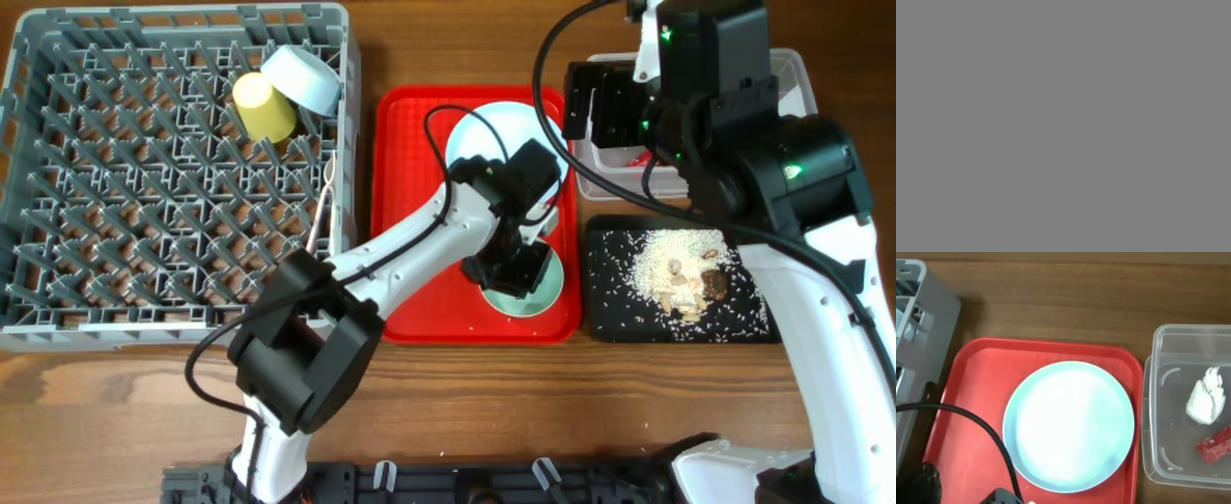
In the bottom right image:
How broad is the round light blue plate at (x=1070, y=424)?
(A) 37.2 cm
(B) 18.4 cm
B

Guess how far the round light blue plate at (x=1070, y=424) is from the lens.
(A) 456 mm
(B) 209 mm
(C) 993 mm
A

